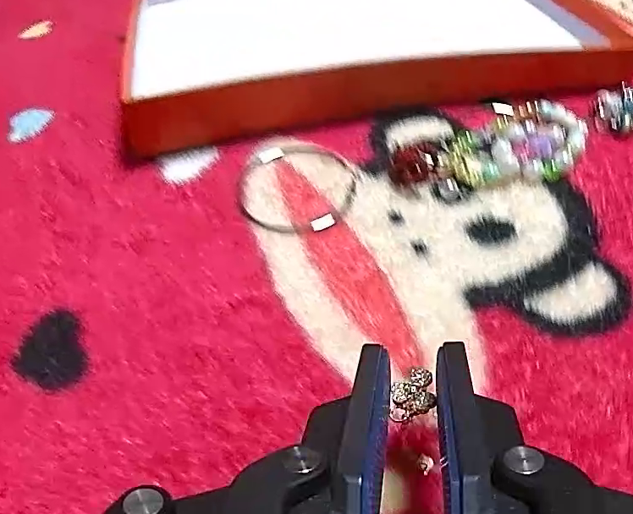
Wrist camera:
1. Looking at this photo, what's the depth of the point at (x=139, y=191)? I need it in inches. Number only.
8.6
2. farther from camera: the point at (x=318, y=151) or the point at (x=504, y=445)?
point at (x=318, y=151)
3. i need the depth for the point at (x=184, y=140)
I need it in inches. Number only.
9.0
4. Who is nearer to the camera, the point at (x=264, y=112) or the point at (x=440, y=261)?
point at (x=440, y=261)
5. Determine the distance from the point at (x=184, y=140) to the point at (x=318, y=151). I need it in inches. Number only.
2.4
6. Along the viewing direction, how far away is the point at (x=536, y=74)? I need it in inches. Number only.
9.8
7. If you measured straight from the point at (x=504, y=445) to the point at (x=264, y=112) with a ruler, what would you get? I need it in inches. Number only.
7.3
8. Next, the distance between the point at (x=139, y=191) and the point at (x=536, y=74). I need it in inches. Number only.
8.3
